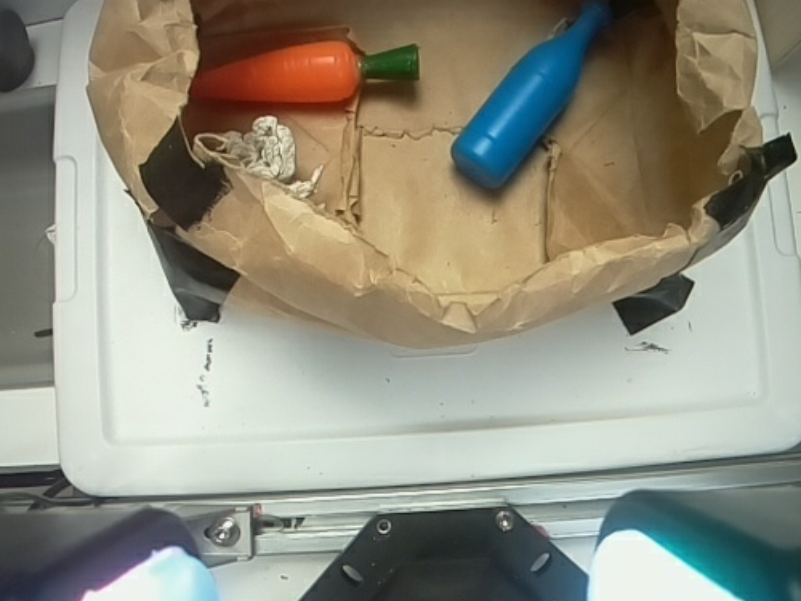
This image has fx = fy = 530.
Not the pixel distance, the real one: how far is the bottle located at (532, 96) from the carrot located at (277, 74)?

Roughly 13.1 centimetres.

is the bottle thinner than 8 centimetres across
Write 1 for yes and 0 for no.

1

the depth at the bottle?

Roughly 25.9 centimetres.

